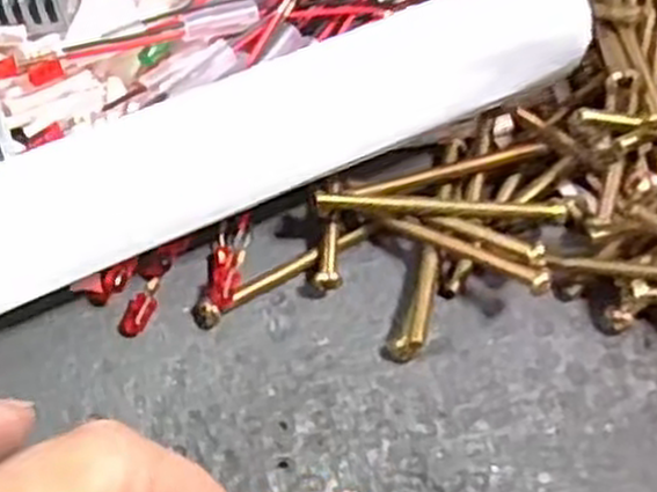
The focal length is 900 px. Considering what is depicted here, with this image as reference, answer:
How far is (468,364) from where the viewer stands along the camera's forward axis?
0.709 ft

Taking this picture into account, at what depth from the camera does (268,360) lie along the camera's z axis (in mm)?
207

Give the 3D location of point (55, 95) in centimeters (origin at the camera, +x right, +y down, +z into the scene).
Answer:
(-6.5, -3.6, 20.9)

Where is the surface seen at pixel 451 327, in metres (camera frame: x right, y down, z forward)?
(0.025, 0.018, 0.219)

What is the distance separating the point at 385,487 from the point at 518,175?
0.266ft

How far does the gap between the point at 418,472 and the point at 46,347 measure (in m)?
0.084

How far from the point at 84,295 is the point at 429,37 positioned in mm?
97

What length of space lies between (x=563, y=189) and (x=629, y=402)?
5.0 centimetres

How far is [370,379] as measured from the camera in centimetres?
21.0

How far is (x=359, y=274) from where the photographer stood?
22.1 cm

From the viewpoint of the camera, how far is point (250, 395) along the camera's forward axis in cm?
20.2

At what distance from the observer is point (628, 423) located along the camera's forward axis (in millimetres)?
215

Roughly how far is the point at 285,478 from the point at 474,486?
0.039 m

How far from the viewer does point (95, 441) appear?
0.137 meters

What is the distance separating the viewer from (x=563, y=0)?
0.701 ft

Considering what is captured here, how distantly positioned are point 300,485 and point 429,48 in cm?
10.1

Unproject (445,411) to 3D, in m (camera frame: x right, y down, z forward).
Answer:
(0.023, 0.036, 0.211)

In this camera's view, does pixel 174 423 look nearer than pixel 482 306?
Yes

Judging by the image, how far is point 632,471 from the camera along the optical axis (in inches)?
8.28
